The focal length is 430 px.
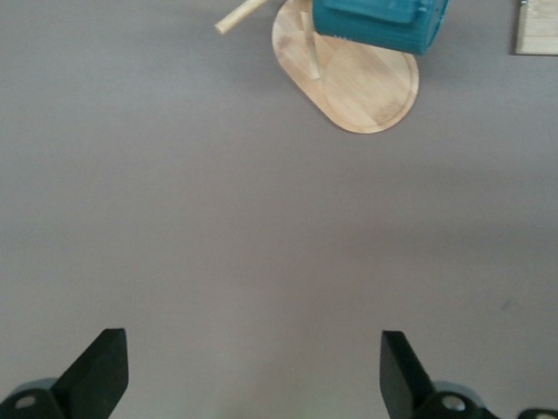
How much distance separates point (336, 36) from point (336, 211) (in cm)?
29.9

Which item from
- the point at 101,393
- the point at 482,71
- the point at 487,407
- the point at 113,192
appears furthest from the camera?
the point at 487,407

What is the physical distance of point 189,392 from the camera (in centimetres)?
70.4

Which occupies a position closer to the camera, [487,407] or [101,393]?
[101,393]

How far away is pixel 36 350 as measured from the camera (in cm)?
70.2

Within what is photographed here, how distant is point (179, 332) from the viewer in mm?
681

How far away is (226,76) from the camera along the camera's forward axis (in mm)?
591

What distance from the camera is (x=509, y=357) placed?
26.00 inches

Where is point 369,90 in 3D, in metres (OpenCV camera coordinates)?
(0.122, -0.161, 0.575)

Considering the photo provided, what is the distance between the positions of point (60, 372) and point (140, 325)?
165 mm

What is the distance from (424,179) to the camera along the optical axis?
60.8cm

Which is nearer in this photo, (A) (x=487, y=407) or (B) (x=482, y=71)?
(B) (x=482, y=71)

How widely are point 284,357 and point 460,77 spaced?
48.6 cm

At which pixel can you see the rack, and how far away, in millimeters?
(359, 89), 575 millimeters

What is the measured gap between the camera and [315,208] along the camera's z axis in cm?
62.5

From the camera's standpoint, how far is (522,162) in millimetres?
596

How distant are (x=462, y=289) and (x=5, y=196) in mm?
701

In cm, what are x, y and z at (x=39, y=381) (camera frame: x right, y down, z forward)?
(-38.8, 27.9, 70.5)
